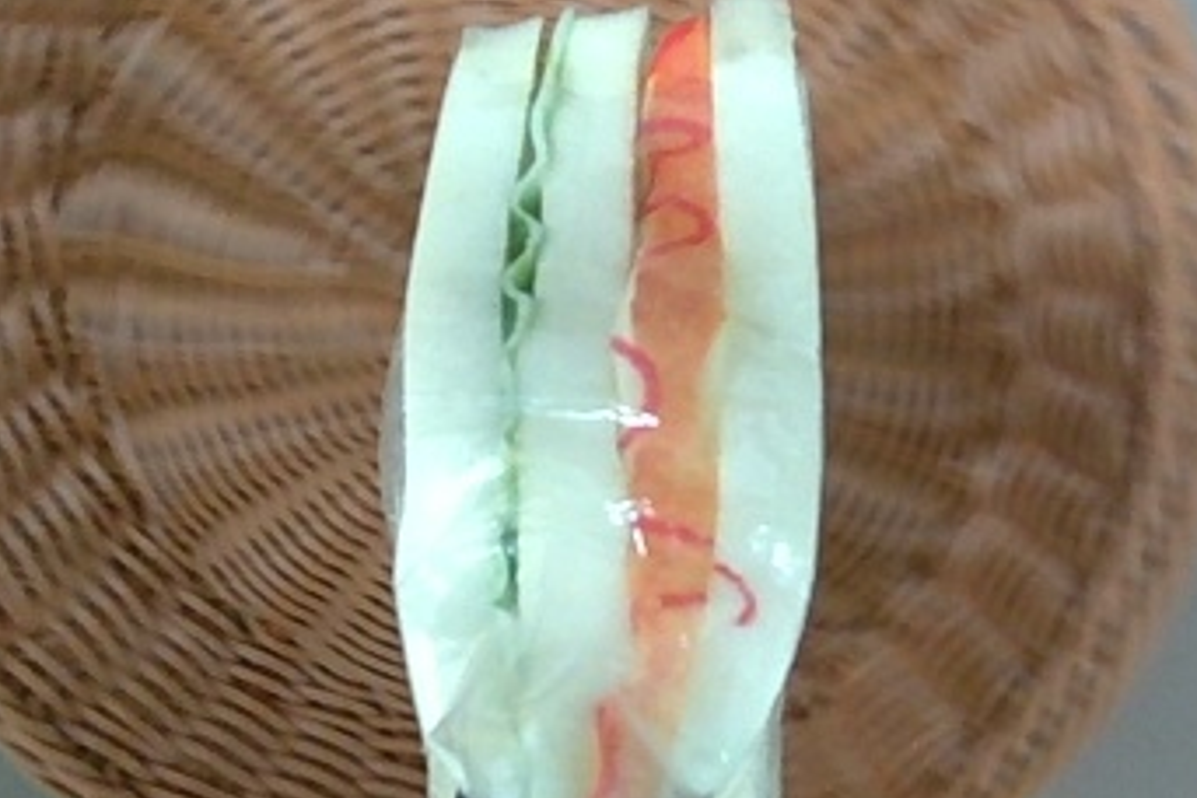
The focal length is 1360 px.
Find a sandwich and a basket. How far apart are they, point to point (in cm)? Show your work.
Sandwich: at (614, 477), depth ≈ 13.5 cm
Basket: at (57, 232), depth ≈ 31.3 cm
Offset in the image plane ≈ 14.7 cm
Depth offset = 31.3 - 13.5 = 17.8 cm
Straight-line distance = √(offset in the image plane² + depth offset²) = √(14.7² + 17.8²) = 23.1 cm
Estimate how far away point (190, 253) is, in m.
0.313
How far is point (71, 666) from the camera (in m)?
0.313
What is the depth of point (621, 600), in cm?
13.2
